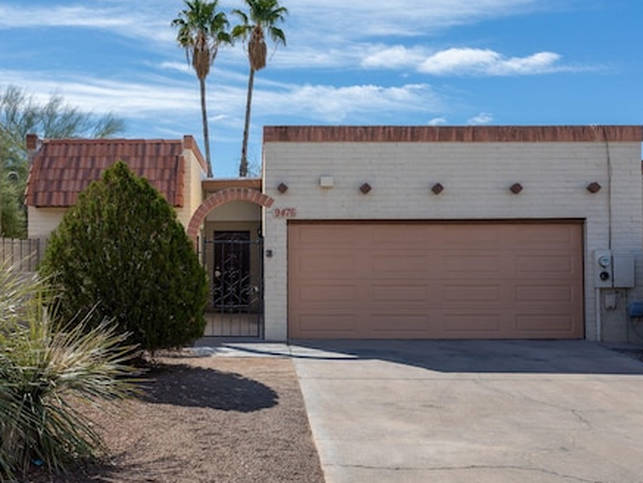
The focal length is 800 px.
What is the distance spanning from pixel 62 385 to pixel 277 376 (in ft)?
15.9

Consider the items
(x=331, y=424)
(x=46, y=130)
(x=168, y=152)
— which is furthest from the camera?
(x=46, y=130)

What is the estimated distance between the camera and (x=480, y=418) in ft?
27.9

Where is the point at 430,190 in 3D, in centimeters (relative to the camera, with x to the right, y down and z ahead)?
(199, -93, 1483)

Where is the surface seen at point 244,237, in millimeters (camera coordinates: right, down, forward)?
(-2015, -96, 21014)

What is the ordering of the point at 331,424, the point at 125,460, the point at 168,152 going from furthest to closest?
the point at 168,152 → the point at 331,424 → the point at 125,460

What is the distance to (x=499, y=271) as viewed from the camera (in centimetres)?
1498

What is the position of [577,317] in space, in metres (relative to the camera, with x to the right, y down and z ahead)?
(4.72, 1.40, 15.00)

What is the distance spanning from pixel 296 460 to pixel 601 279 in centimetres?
971

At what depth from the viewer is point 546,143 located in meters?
15.0

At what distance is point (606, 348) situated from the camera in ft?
45.9

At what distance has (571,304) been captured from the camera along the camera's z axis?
15.0 metres

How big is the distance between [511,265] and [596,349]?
7.13ft

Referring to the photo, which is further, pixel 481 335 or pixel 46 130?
pixel 46 130

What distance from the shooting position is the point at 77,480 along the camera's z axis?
559cm

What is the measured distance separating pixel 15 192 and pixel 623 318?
58.3 feet

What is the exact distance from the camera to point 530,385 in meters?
10.6

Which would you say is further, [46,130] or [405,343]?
[46,130]

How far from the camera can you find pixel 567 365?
12140mm

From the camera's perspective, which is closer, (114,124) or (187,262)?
(187,262)

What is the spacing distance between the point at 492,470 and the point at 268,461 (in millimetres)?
1808

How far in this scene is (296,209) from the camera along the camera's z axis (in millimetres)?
14671

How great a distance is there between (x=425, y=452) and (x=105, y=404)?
9.31 feet
